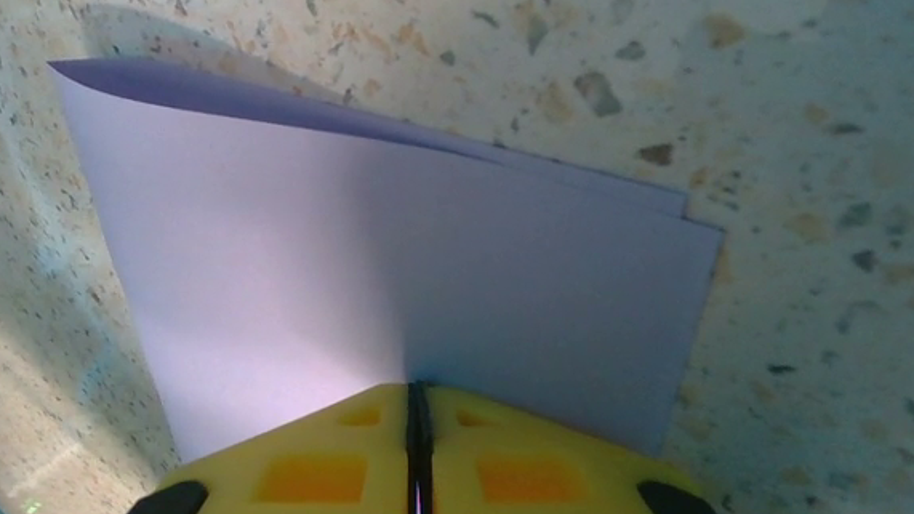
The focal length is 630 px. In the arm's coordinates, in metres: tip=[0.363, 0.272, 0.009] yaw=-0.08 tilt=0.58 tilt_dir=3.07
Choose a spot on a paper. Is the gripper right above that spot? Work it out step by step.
Paper: at (314, 252)
Going straight down, the gripper lands at: (424, 409)
Offset right in the picture: about -0.017 m
Offset up in the picture: about 0.024 m
Picture right, in the arm's axes = (cos(yaw), sin(yaw)) = (cos(-0.08), sin(-0.08)) = (0.997, -0.080)
Picture up, in the arm's axes = (-sin(yaw), cos(yaw)) = (0.080, 0.997)
Move = offset right * picture right + offset up * picture up = -0.017 * (0.997, -0.080) + 0.024 * (0.080, 0.997) = (-0.015, 0.025) m
New position = tip + move = (0.363, 0.272) + (-0.015, 0.025) = (0.348, 0.297) m
Length of the move = sqrt((-0.015)^2 + 0.025^2) = 0.029 m
Lined up (within 0.02 m)? 0.029 >= 0.02, so no
